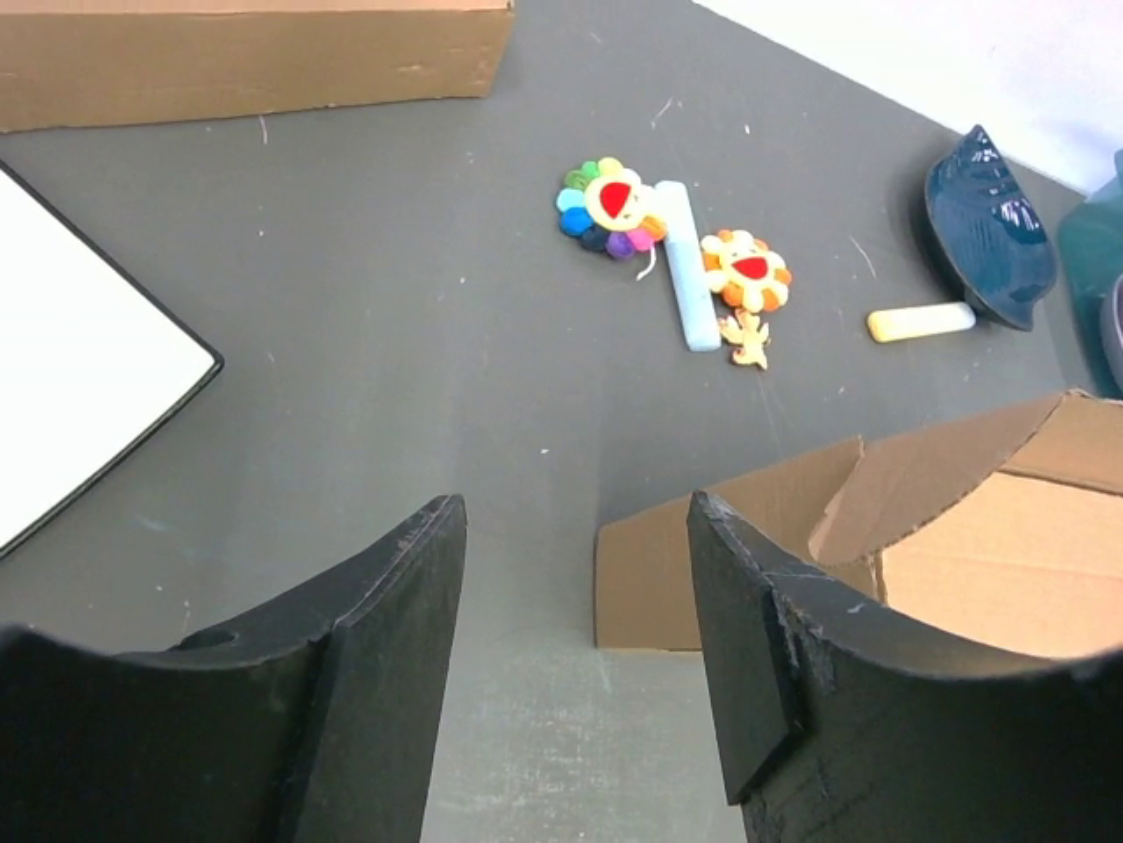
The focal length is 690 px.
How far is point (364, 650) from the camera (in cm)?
8.2
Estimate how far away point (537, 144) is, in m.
0.441
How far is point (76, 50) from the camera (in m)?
0.288
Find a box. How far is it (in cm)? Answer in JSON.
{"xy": [979, 525], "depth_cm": 22.0}
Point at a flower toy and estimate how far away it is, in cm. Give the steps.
Pixel: (606, 206)
Endpoints: (565, 177), (656, 243)
Apparent size = sqrt((656 - 565)**2 + (243 - 177)**2) = 112 px
Physical size ~ 7.1 cm
Depth = focal length * physical size / apparent size = 690 * 7.1 / 112 = 43.7 cm
